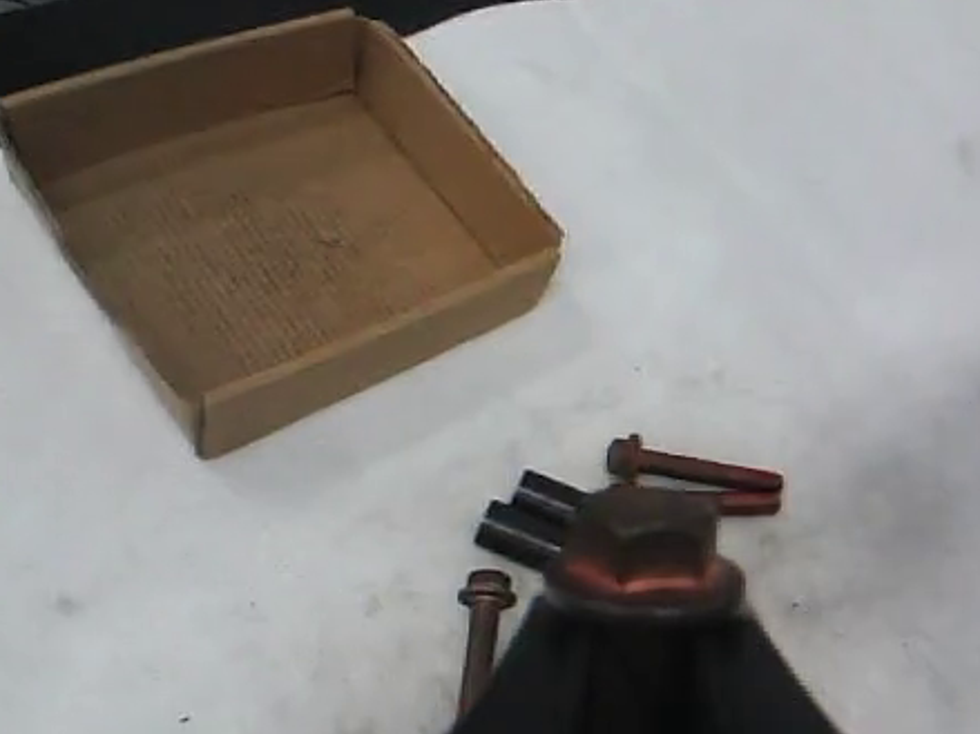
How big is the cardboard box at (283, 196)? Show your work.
Physical span ≈ 16.3 cm
Edges: (91, 286), (461, 114)
Span in pixels = √((461 − 91)² + (286 − 114)²) = 408 px
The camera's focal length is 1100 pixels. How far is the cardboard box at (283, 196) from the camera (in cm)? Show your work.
Depth = focal length × physical span / span in pixels = 1100 × 16.3 / 408 = 43.9 cm
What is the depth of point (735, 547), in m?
0.436
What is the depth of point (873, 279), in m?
0.547
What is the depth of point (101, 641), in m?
0.349
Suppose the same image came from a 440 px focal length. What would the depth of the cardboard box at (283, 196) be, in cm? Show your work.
Depth = focal length × physical span / span in pixels = 440 × 16.3 / 408 = 17.6 cm
